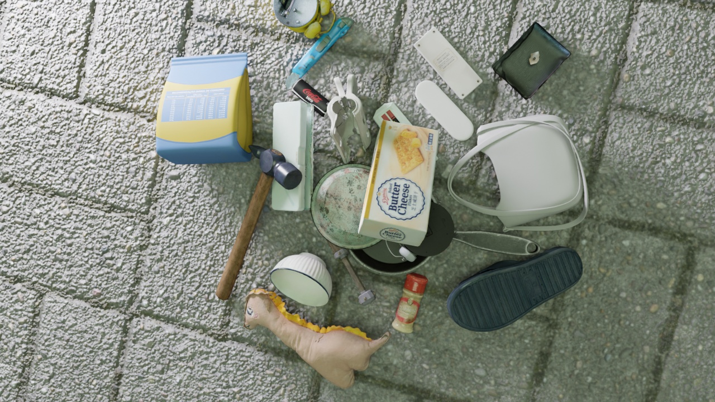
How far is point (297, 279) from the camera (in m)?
0.924
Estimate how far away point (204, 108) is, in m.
0.910
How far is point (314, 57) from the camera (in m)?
0.960
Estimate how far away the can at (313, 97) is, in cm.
96.2
